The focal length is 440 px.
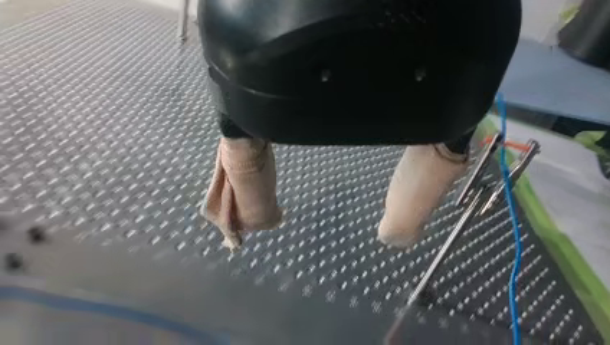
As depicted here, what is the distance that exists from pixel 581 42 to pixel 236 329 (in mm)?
1398

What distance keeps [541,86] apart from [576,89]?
0.362 ft

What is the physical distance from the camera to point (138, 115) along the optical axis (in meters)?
0.503

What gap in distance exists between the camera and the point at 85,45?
614mm

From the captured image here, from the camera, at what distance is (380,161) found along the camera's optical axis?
0.593 meters

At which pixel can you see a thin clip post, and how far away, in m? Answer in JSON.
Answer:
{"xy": [484, 160], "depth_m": 0.309}

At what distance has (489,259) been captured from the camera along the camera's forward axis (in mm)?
478

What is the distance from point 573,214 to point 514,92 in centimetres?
44.8

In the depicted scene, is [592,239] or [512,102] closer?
[592,239]

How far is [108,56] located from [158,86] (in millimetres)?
96

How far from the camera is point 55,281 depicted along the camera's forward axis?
0.294 m

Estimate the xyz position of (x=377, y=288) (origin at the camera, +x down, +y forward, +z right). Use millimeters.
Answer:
(90, 387, 60)

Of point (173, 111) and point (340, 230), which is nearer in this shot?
point (340, 230)

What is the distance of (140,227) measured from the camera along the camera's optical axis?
0.358 m

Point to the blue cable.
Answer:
(518, 240)

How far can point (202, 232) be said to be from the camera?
376 mm

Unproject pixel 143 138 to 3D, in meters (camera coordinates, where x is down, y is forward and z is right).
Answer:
(-0.051, 0.467, -0.178)

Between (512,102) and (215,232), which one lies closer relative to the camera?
(215,232)

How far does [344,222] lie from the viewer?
0.453 m
